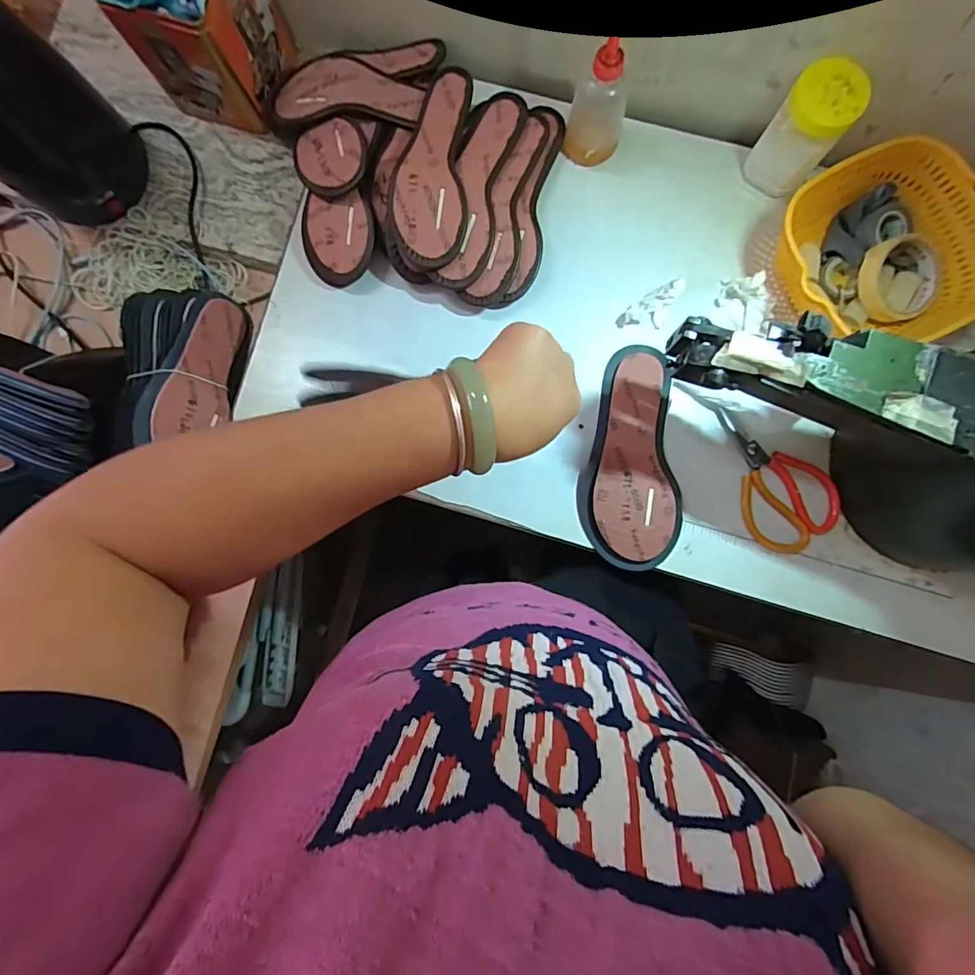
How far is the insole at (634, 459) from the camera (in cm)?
56.3
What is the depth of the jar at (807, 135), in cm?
53.0
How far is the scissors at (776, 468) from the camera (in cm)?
55.7
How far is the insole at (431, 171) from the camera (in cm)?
55.3
